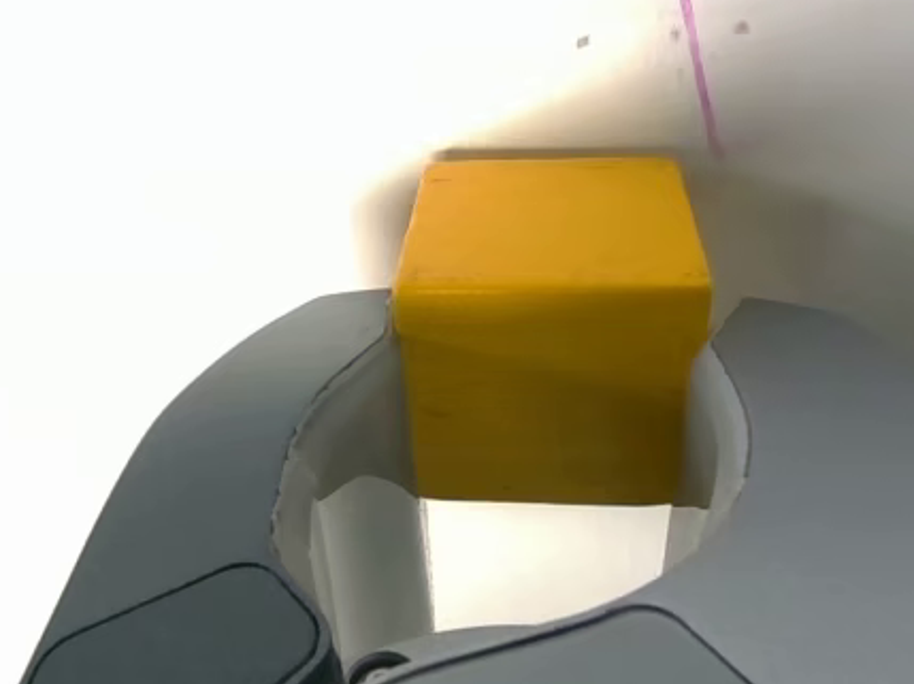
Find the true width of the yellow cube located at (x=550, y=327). 4 cm
